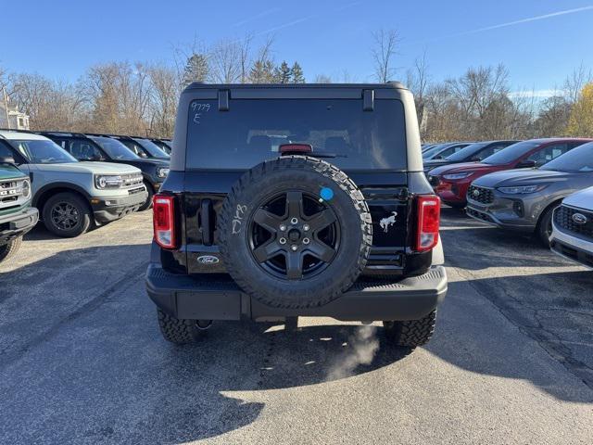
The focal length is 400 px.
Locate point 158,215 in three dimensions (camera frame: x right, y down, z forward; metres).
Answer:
(-0.91, -0.05, 2.65)

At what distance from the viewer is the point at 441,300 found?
2672 millimetres

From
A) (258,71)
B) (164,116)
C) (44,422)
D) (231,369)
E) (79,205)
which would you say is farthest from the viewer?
(164,116)

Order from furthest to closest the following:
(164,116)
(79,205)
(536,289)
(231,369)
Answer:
(164,116), (79,205), (536,289), (231,369)

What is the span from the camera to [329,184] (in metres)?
2.32

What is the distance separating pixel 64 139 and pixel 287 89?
29.8 feet

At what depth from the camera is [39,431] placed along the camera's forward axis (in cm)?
234

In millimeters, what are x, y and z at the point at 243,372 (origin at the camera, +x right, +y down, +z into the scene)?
(-396, 1114, 2984)

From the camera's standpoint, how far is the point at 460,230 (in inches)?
315

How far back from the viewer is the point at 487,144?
11.8 metres

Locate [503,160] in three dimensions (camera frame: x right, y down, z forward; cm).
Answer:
(463, -138, 897)

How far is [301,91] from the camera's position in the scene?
279cm

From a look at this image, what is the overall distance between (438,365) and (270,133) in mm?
2169

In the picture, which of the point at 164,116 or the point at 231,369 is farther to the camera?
the point at 164,116

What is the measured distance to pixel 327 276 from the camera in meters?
2.36

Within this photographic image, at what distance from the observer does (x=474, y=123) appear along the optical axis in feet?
138

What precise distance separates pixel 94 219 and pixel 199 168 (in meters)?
5.68

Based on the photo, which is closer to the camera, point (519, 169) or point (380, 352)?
point (380, 352)

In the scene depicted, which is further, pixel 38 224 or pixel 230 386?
pixel 38 224

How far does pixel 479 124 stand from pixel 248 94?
44185 mm

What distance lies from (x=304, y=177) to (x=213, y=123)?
0.88m

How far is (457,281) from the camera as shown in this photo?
5.04 metres

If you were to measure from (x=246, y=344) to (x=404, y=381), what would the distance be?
1315mm
